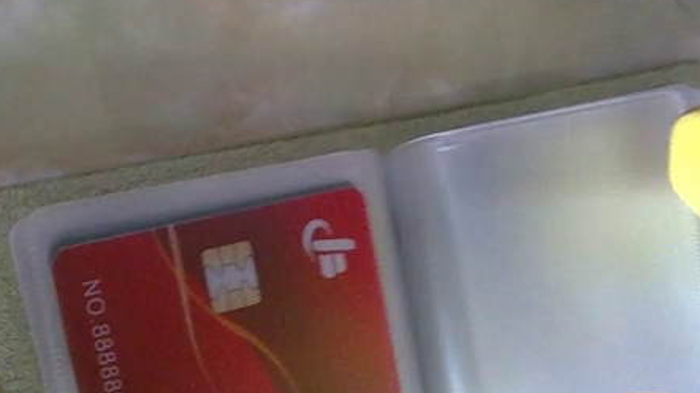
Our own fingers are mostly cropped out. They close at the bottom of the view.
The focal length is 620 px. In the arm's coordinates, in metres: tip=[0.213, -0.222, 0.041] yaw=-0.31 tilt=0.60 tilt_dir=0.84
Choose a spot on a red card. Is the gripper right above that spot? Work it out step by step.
Red card: pixel (228, 335)
Going straight down, the gripper lands at: (285, 367)
Error right in the picture ≈ -0.009 m
Error up in the picture ≈ 0.005 m
Picture right, in the arm's axes = (cos(yaw), sin(yaw)) = (cos(-0.31), sin(-0.31)) = (0.952, -0.305)
Picture up, in the arm's axes = (-sin(yaw), cos(yaw)) = (0.305, 0.952)
Move = error right * picture right + error up * picture up = -0.009 * (0.952, -0.305) + 0.005 * (0.305, 0.952) = (-0.007, 0.008) m
Goal = tip + move = (0.213, -0.222) + (-0.007, 0.008) = (0.206, -0.214) m
Length of the move = sqrt((-0.007)^2 + 0.008^2) = 0.011 m
Lined up (within 0.02 m)? 0.011 < 0.02, so yes
